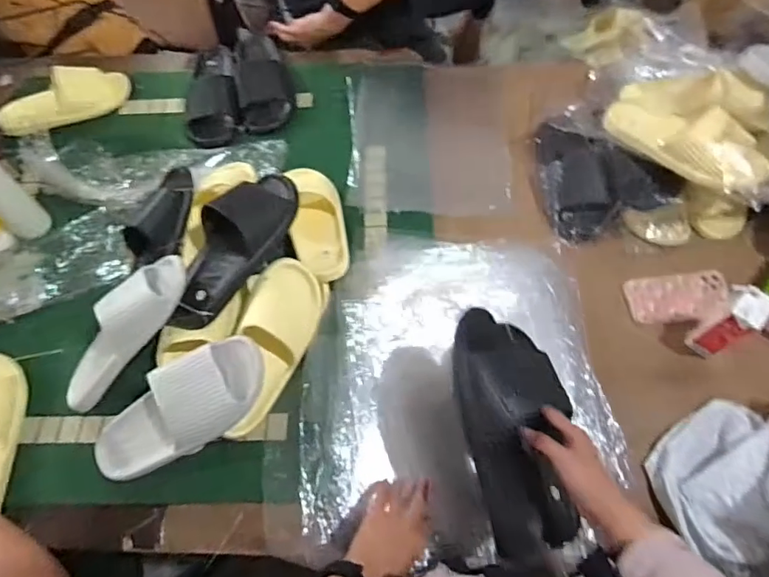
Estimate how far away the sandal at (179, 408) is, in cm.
72.1
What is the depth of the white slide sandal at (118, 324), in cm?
74.4
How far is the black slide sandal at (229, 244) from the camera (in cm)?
77.0
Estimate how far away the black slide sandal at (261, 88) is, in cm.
106.0
